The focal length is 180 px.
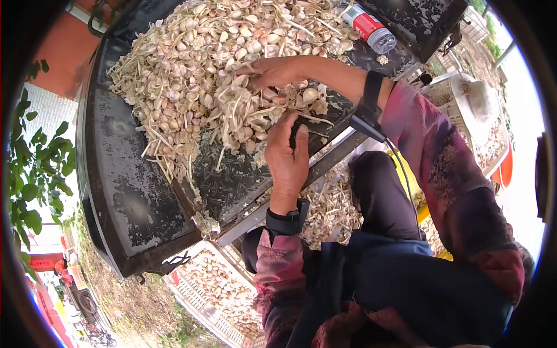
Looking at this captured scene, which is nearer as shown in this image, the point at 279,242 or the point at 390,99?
the point at 390,99

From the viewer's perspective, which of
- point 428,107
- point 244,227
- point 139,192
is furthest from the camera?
point 244,227

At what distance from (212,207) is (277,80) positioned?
0.954 ft

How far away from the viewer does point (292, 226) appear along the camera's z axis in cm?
28.7

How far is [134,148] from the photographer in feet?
0.991

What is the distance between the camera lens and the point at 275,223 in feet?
0.949

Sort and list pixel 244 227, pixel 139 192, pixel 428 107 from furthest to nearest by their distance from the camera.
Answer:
pixel 244 227 → pixel 139 192 → pixel 428 107

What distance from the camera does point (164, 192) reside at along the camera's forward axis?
0.333 metres

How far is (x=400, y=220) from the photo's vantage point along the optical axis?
1.098 feet

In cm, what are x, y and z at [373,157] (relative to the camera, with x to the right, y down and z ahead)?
(20.8, -4.5, 35.0)

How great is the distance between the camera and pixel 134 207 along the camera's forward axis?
236mm

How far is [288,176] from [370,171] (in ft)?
0.657

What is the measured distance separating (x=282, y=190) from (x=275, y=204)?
0.096 feet

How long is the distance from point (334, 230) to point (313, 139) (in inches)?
21.26

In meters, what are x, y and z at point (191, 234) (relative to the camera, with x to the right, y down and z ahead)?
(-0.185, 0.122, 0.333)

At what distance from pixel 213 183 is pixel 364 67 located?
416 mm

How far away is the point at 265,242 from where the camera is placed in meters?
0.300

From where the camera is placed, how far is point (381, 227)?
0.361 metres

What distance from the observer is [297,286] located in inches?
11.26

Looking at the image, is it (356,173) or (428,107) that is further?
(356,173)

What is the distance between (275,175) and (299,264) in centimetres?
17.7

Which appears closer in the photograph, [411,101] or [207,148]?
[411,101]

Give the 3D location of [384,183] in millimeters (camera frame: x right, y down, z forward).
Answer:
(225, 13, 332)
